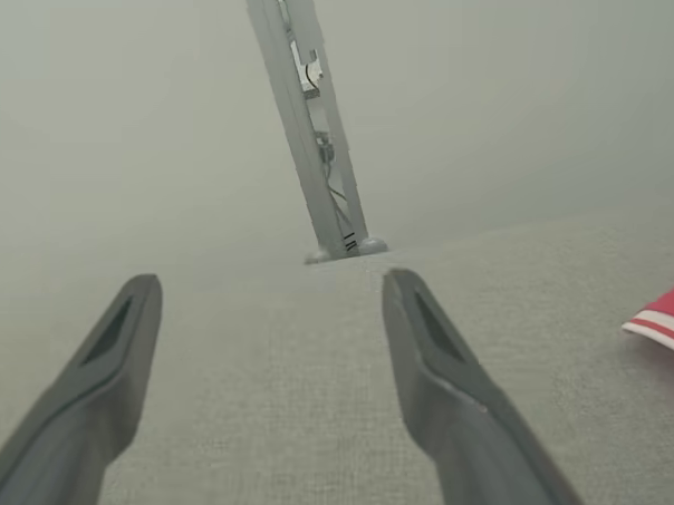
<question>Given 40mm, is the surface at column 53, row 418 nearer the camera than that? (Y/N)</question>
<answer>N</answer>
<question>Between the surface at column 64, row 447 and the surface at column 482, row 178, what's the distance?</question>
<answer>~680mm</answer>
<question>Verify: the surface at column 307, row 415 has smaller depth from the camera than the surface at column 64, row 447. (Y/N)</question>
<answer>N</answer>
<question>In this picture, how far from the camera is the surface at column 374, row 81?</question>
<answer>~659mm</answer>
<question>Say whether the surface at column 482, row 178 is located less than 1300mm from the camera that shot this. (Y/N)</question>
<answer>Y</answer>
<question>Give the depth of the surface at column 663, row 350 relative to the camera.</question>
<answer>~283mm</answer>
